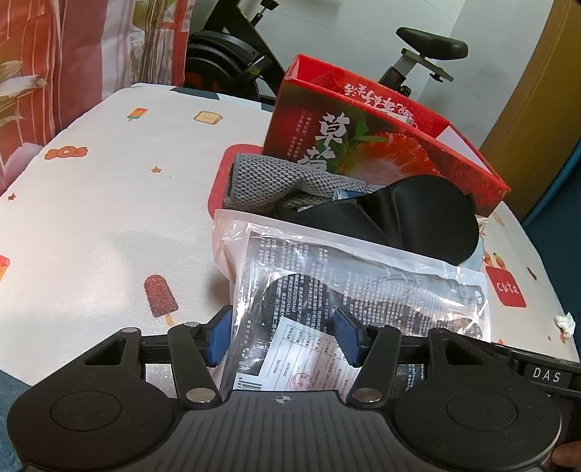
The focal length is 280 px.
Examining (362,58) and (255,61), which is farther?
(362,58)

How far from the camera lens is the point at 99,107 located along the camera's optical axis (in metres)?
0.351

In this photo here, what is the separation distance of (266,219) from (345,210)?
75 millimetres

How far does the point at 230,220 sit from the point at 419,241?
150mm

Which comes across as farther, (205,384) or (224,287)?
(224,287)

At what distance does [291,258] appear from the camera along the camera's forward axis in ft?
0.544

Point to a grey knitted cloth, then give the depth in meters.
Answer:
(266, 179), 0.247 meters

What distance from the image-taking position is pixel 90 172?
25.3cm

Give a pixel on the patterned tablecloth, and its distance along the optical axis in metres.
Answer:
(99, 218), 0.221 metres

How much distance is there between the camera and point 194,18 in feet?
2.511

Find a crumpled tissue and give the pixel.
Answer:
[564,323]

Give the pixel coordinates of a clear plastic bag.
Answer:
(327, 278)

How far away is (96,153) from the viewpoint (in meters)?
0.277

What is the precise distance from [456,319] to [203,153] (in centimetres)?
32.5

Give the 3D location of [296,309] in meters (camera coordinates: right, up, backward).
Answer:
(0.003, -0.041, -0.153)

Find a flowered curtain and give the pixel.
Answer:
[44,66]

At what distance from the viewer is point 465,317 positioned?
6.86 inches

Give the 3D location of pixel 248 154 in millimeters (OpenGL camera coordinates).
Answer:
(-39, 75, -252)

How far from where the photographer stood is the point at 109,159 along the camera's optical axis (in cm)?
27.5

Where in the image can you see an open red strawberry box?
[364,141]

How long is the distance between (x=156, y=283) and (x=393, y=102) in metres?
0.455

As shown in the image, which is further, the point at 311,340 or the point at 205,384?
the point at 311,340

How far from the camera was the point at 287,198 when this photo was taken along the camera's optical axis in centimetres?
26.2
